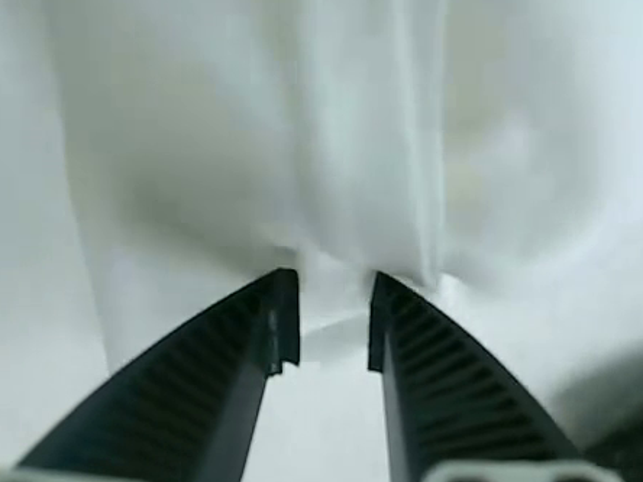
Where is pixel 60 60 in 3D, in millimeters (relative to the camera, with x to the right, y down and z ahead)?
(-47, -32, 116)

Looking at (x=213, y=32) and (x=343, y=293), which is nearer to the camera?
(x=213, y=32)

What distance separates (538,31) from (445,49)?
1.6cm

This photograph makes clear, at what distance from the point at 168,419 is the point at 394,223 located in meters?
0.058

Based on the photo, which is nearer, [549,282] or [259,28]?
[259,28]

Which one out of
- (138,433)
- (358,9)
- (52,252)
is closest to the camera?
(138,433)

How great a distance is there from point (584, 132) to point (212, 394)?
0.268ft

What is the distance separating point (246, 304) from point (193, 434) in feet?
0.112

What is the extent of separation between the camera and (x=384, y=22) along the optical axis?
0.113 metres

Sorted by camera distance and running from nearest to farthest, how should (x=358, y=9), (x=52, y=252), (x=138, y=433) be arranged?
(x=138, y=433) → (x=358, y=9) → (x=52, y=252)

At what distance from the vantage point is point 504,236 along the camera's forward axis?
0.131m

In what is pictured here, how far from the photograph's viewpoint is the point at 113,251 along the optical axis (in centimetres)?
13.2

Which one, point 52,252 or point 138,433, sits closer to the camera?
point 138,433

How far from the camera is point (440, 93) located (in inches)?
4.65

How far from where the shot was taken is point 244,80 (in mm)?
117

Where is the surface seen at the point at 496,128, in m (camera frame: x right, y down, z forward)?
(0.033, -0.021, 0.121)

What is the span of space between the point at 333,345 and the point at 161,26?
0.240ft

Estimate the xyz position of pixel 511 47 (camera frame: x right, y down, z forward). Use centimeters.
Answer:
(3.4, -3.5, 11.4)

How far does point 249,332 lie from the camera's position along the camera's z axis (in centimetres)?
11.3

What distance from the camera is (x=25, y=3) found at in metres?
0.112

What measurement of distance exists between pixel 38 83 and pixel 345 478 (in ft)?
0.358

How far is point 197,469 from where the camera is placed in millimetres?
84

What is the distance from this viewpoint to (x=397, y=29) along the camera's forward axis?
113 mm
